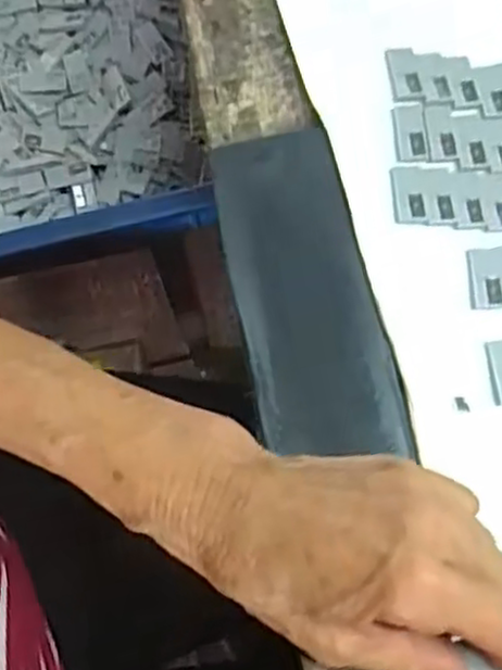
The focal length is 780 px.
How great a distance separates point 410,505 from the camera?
0.240 metres

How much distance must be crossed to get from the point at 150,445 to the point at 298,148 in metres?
0.149

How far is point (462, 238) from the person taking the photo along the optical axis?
34.1cm

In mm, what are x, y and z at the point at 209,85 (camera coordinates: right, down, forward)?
(-19, -119, 365)

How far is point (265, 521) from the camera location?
0.805 ft

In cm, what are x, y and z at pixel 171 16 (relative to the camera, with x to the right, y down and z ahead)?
(-5.3, -21.5, 51.8)

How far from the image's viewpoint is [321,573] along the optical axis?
235 millimetres

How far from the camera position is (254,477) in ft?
0.846

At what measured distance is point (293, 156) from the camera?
13.16 inches

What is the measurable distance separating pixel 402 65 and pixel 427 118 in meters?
0.028

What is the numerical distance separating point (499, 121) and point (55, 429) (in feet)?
0.796

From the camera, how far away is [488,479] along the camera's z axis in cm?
31.6

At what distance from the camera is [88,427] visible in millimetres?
269

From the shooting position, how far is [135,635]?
0.439 meters

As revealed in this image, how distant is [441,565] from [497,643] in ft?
0.116

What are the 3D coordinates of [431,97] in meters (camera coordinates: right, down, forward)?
(0.085, -0.112, 0.357)

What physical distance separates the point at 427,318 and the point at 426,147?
8.4 cm
